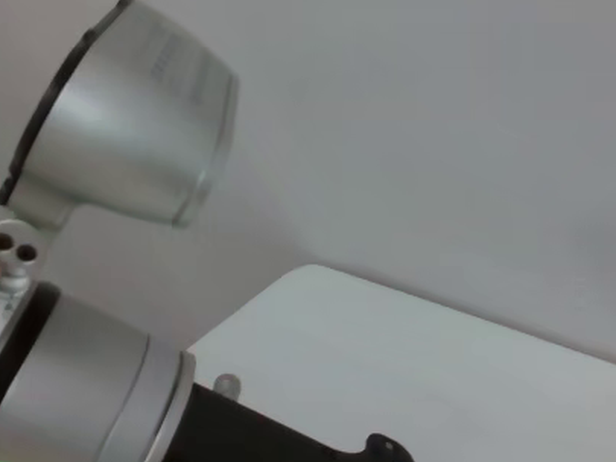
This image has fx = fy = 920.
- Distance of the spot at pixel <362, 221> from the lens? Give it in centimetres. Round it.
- approx. 60 centimetres
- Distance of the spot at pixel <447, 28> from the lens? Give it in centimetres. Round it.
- approx. 46 centimetres
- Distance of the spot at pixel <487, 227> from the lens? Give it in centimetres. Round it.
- approx. 53 centimetres
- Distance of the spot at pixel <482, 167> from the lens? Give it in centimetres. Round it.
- approx. 50 centimetres
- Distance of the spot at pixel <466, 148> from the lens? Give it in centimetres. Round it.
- approx. 50 centimetres
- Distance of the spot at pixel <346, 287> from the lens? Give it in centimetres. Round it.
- approx. 67 centimetres
